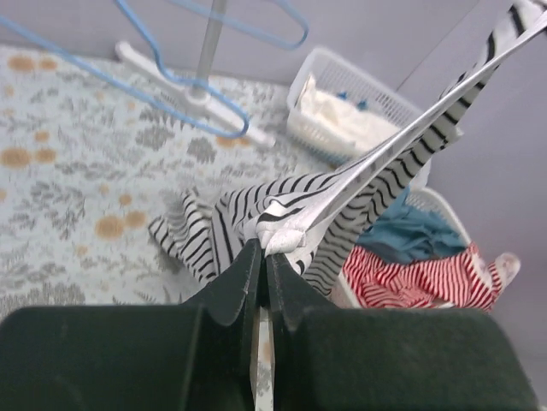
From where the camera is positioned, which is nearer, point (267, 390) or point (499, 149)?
point (267, 390)

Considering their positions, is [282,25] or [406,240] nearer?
[406,240]

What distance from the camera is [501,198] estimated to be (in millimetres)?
725

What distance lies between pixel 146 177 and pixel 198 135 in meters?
0.145

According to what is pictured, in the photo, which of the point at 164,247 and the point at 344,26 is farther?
the point at 344,26

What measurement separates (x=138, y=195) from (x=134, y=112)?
0.182 m

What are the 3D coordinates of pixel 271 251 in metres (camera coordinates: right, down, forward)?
(0.002, 0.016, 0.130)

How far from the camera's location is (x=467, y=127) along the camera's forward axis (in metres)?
0.797

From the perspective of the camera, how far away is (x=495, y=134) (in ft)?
2.418

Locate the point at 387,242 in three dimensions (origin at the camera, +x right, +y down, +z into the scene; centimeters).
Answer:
(23.6, 6.7, 65.5)

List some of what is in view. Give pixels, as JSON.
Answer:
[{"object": "hanger", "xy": [243, 130]}]

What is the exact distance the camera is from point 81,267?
19.05 inches

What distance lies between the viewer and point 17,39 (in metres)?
0.617

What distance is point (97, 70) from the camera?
2.125 feet

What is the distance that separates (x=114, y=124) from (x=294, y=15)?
1.438 feet

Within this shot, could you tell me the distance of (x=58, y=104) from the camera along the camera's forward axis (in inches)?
23.10

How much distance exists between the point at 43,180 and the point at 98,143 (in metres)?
0.109

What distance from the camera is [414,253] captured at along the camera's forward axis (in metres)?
0.672
